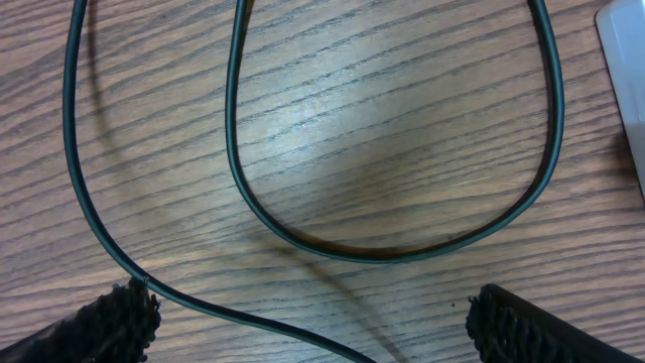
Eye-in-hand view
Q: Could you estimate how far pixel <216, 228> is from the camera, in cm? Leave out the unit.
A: 17.1
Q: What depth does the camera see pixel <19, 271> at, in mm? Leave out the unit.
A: 180
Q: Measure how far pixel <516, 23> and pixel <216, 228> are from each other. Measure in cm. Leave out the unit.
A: 17.7
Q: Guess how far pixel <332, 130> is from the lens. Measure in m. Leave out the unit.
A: 0.161
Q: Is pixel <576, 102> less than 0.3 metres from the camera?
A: Yes
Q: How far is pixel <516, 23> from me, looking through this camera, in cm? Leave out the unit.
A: 15.1
